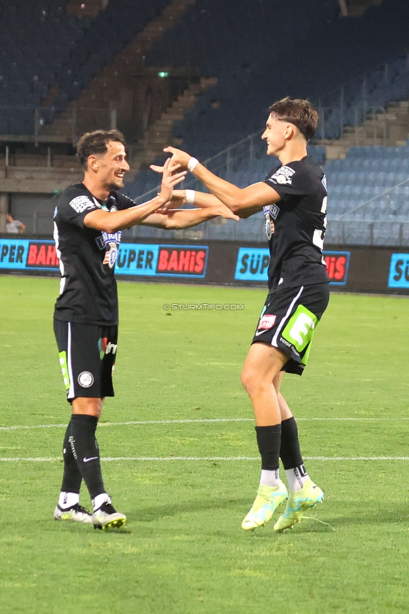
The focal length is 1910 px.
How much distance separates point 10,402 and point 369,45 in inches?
2360

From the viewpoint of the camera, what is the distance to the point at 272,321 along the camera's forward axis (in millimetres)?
10570

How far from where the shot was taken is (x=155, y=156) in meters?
78.3

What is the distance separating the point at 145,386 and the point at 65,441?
965 centimetres

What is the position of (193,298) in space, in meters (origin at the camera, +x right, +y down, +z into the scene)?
(-0.26, -0.20, 44.87)

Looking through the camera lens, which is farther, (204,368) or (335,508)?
(204,368)

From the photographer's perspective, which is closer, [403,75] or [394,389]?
[394,389]

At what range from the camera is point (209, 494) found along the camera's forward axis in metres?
11.6

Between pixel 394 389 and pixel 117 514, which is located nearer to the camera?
pixel 117 514

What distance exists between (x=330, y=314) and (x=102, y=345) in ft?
92.5

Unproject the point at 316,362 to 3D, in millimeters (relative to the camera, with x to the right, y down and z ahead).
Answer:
(1479, 733, 25094)

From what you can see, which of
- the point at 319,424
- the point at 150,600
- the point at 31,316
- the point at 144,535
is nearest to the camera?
the point at 150,600

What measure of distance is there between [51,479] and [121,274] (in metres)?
44.8

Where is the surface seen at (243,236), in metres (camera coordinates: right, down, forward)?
(1.10, -1.98, 53.22)

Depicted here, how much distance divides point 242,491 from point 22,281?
44597mm

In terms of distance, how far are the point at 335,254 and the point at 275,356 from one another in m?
38.6

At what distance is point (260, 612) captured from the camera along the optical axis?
754 cm

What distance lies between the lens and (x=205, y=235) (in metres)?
56.4

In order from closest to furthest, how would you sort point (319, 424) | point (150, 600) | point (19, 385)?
1. point (150, 600)
2. point (319, 424)
3. point (19, 385)

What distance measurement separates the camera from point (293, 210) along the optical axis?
10.6 meters

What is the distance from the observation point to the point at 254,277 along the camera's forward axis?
51.7 m

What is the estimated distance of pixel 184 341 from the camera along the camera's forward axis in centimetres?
2937

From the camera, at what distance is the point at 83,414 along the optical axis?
10586 mm
